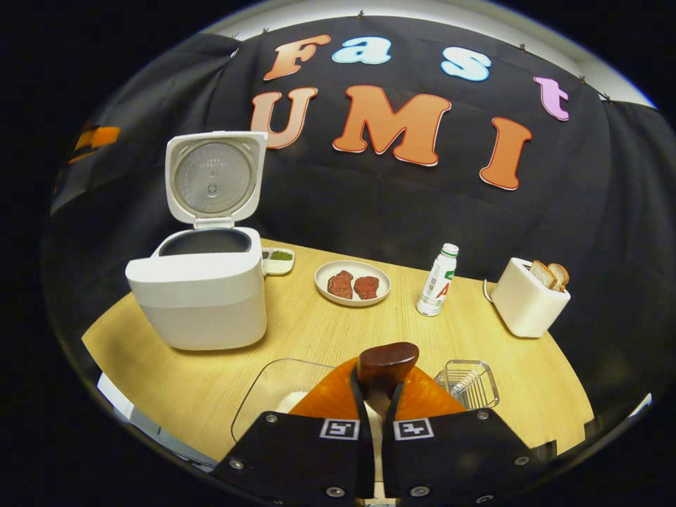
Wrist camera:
sensor-to-spot at (x=311, y=156) distance (millimeters): 748
the spot at (x=432, y=253) depth value (millimeters): 771
viewer distance to the spot at (x=514, y=290) (millimeters): 451
camera depth of the spot at (x=233, y=261) (millimeters): 299
the spot at (x=468, y=113) distance from viewpoint (millimeters): 523
sensor-to-spot at (x=307, y=227) distance (millimeters): 871
depth of the spot at (x=433, y=298) (millimeters): 480
